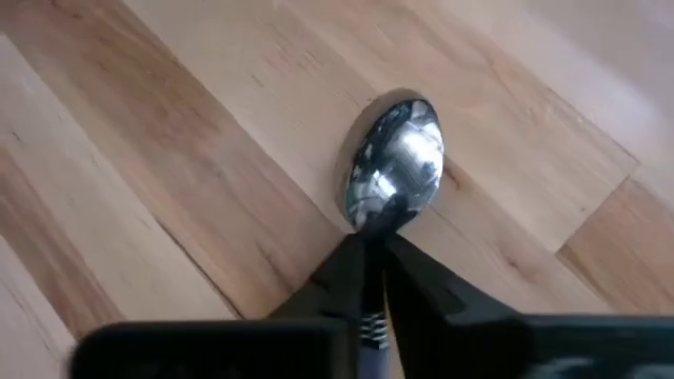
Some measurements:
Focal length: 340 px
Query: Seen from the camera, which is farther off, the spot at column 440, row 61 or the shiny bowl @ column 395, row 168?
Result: The spot at column 440, row 61 lies farther out.
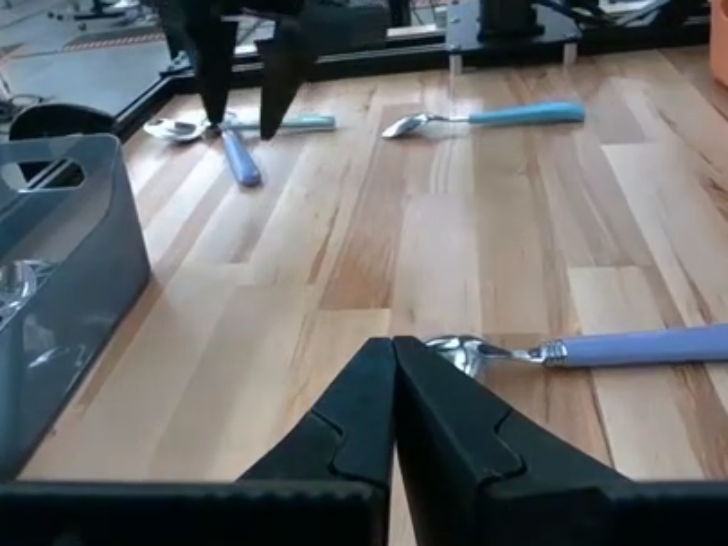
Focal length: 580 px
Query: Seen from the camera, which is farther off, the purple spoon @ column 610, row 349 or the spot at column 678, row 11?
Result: The spot at column 678, row 11 lies farther out.
